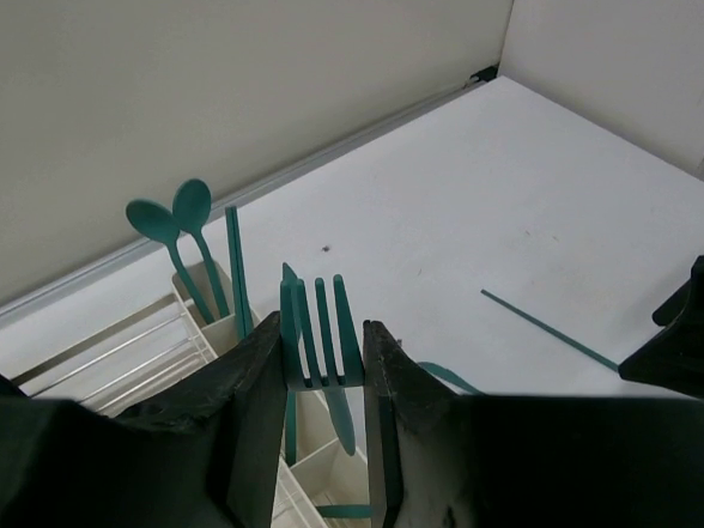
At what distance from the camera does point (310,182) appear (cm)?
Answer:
Approximately 72.7 centimeters.
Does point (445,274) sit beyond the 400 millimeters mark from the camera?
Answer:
yep
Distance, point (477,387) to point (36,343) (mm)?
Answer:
Just about 521 millimeters.
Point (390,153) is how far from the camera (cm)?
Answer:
It's about 76.8 centimeters away.
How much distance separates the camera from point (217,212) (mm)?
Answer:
Approximately 697 millimeters.
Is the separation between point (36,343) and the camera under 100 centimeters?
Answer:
yep
